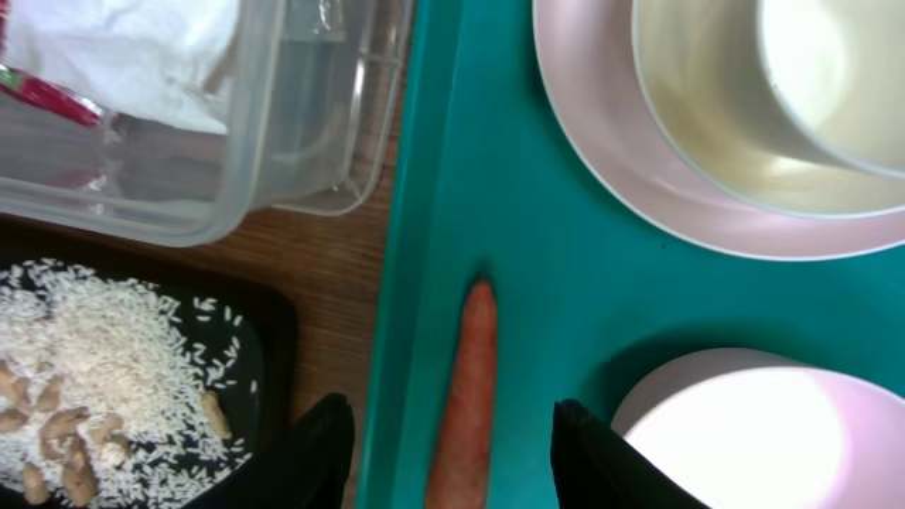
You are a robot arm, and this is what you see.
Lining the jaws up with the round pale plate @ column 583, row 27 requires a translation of 0.050 m to the right and 0.074 m up.
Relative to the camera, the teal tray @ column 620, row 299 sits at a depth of 0.199 m.
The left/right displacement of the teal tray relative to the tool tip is 0.073 m to the right.
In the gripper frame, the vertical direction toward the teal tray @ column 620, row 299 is down.
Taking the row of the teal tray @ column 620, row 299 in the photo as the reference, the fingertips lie below it.
